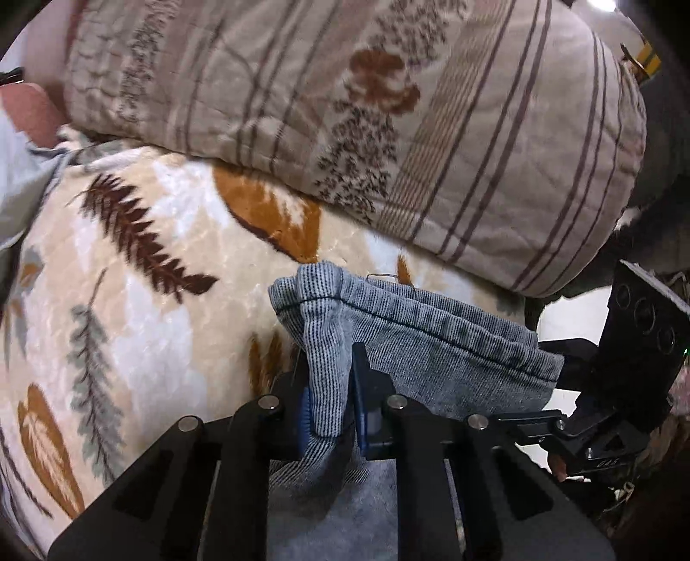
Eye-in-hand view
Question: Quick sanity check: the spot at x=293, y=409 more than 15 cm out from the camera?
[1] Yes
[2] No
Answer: 2

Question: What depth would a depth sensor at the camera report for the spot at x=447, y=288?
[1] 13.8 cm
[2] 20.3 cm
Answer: 2

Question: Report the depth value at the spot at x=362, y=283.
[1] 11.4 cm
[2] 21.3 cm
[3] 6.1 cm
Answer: 1

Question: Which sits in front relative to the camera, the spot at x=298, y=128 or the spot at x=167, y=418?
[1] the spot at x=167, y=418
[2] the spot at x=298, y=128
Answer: 1

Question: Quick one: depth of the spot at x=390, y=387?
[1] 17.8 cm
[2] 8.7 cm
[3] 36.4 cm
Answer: 2

